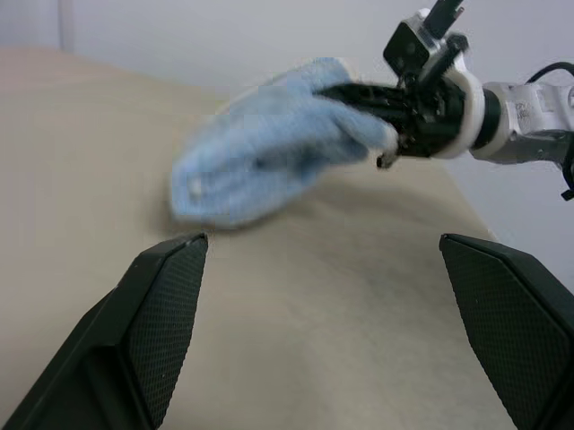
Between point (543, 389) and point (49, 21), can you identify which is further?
point (49, 21)

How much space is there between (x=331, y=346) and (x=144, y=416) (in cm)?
13.4

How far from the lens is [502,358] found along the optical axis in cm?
7.4

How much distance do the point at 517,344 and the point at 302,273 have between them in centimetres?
16.9

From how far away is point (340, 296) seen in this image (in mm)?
224

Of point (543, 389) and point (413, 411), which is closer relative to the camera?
point (543, 389)

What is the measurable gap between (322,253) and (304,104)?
10.7 cm

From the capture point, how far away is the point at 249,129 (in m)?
0.22

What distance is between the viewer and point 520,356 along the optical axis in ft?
0.22

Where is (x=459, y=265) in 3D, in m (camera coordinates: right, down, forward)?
(0.046, 0.013, 0.094)

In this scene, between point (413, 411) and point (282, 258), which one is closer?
point (413, 411)

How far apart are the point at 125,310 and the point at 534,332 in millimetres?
75

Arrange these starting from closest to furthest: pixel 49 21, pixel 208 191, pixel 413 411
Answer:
pixel 413 411 < pixel 208 191 < pixel 49 21

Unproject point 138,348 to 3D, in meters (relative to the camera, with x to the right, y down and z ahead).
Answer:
(-0.026, 0.024, 0.062)

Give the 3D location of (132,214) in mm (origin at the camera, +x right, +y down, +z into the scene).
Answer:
(-106, -1, 240)

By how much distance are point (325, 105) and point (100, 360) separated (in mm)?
200

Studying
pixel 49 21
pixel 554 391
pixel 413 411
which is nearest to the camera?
pixel 554 391

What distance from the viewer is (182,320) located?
8.3 centimetres

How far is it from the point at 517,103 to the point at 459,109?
0.05 m

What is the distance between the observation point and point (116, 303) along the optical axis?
6.4 centimetres

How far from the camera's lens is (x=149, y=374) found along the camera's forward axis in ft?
0.22

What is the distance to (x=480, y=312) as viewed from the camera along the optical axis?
0.08 meters

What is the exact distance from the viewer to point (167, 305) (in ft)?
0.24
